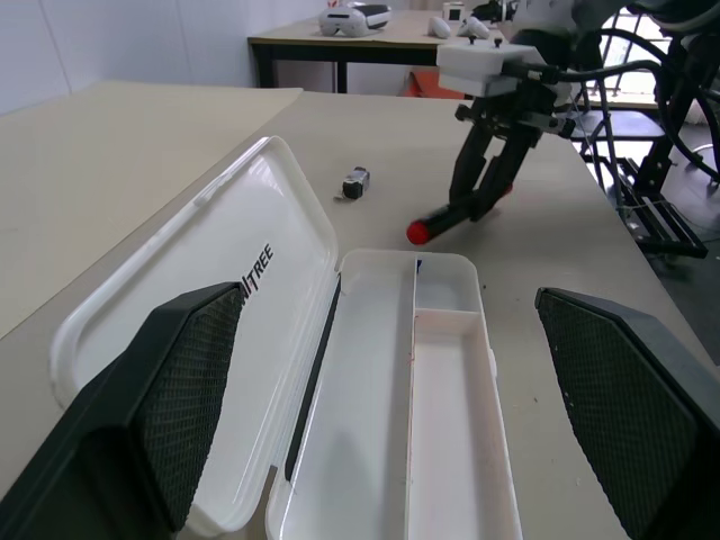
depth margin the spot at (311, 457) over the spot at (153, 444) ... 4.7 in
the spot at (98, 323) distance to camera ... 4.8 in
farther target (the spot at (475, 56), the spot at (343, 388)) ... the spot at (475, 56)
